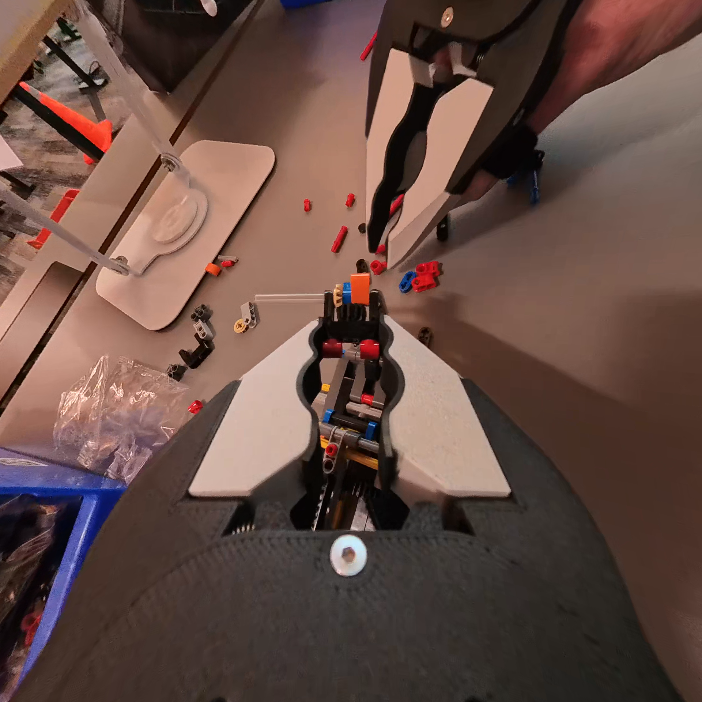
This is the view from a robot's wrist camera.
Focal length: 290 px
**If you measured from the camera, would the spot at 654,95 or the spot at 11,119 be closer? Answer in a sentence.**
Of the spot at 11,119 and the spot at 654,95, the one nearer the lens is the spot at 654,95.

**camera distance: the spot at 627,73 less than the spot at 65,245? Answer yes or no.**
yes

**Which one is closer to the lens, the spot at 617,6 or the spot at 75,191, in this image? Answer in a sentence.**
Weighing the spot at 617,6 against the spot at 75,191 for camera distance, the nearer is the spot at 617,6.

**What distance is the spot at 372,365 from the camera at (m)? A rough figure will do. Answer in a sentence.**
The z-distance from the camera to the spot at 372,365 is 0.17 metres.

**I need the actual distance from the spot at 11,119 to the spot at 65,245, not the on-screen one. Answer in m. A rough figure will do. Answer in a sentence.**
distance from the spot at 11,119 to the spot at 65,245 is roughly 5.68 metres

